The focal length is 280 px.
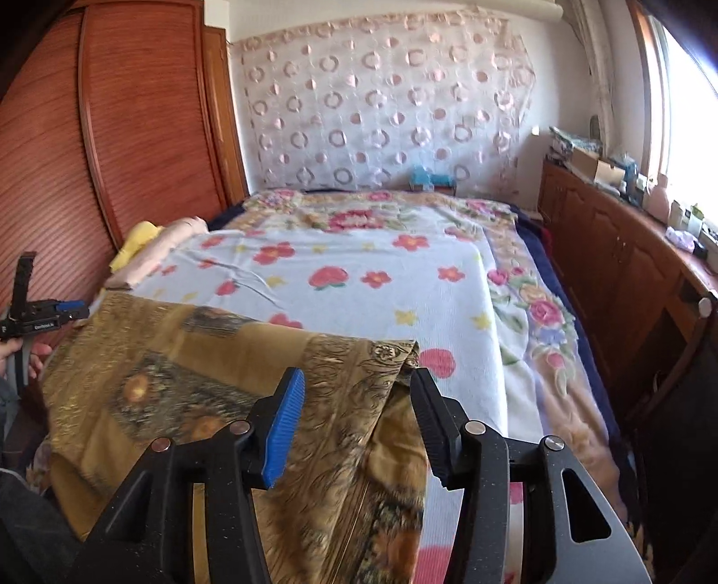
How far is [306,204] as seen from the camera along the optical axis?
1.393 meters

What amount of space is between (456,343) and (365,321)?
0.095m

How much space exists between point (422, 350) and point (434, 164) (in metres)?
2.157

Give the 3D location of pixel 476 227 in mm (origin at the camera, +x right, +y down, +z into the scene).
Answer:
(511, -344, 1093)

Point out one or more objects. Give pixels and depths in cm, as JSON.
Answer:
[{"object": "white sheet", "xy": [359, 288], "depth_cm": 34.1}]

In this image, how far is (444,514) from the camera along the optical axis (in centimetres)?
13.7

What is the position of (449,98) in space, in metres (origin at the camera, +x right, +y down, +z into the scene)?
(0.695, -1.579, 1.592)

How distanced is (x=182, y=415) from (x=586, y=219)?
6.023ft

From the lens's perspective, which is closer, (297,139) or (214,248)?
(214,248)

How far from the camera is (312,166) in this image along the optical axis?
218.3 centimetres

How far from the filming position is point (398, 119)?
1802mm

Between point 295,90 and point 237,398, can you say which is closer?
point 237,398

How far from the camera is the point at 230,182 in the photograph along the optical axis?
1423 mm

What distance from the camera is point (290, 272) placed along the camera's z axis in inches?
15.14

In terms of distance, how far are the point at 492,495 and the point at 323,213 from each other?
1.320 m

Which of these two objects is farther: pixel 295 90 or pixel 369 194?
pixel 295 90

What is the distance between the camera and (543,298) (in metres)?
0.724

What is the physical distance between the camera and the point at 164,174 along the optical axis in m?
0.921
